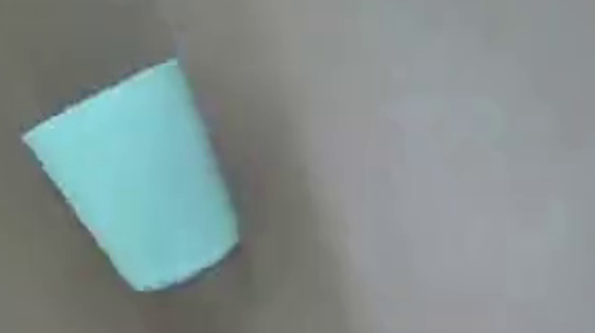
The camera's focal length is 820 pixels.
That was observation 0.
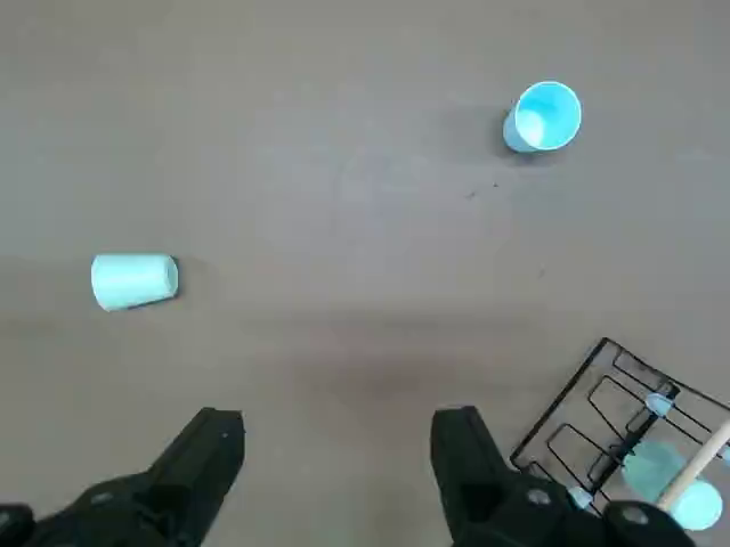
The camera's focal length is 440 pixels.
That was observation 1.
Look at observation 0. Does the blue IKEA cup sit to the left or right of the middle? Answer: Left.
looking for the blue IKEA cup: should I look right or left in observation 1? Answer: Right.
